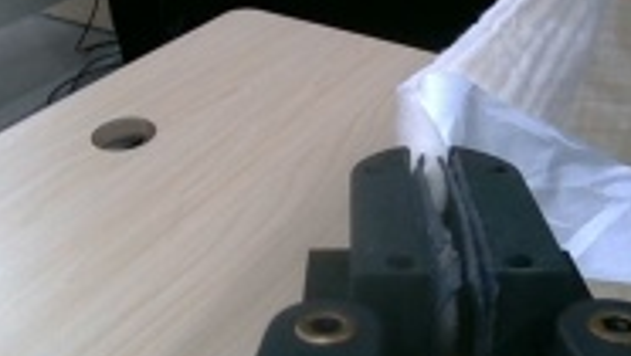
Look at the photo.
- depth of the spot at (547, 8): 17.1 centimeters
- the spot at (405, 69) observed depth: 65.6 centimeters
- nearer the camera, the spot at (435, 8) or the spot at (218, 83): the spot at (218, 83)
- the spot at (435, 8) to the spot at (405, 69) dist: 64.1 centimeters
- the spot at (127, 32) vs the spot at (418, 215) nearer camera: the spot at (418, 215)
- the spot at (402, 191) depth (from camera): 9.6 centimeters
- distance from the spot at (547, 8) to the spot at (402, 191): 9.7 centimeters
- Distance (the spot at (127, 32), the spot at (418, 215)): 160.7 centimeters
